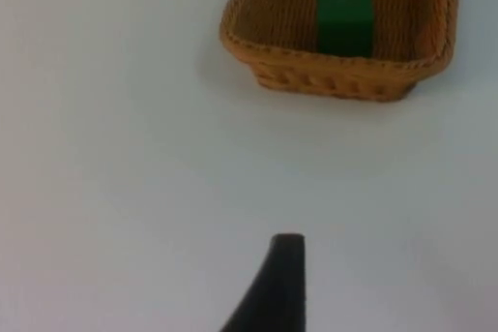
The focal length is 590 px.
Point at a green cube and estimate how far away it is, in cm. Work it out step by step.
Position in the image: (344, 7)
Edges: (317, 21), (373, 21)
Size in the image = 373 − 317 = 56 px
Real size ≈ 4.7 cm
Distance = focal length × real size ÷ size in the image = 590 × 4.7 ÷ 56 = 49.5 cm
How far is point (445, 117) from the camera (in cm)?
51.3
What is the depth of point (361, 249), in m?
0.433
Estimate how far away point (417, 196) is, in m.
0.461
